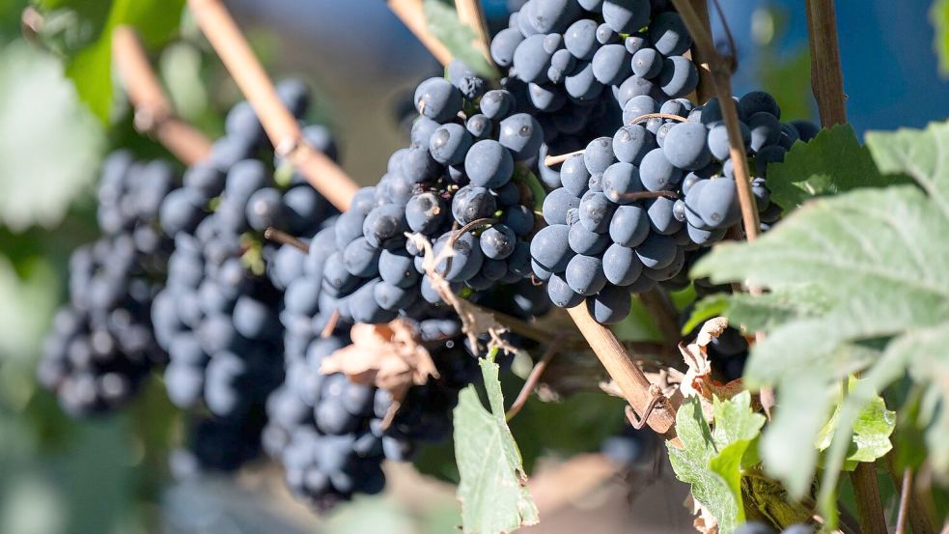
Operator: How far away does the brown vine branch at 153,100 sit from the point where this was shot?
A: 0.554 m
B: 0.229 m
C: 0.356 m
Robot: A
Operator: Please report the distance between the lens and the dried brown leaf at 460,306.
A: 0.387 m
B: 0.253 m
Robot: A
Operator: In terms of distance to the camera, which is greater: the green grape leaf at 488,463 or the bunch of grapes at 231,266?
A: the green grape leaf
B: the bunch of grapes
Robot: B
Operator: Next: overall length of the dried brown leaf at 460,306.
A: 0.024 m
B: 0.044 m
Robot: B
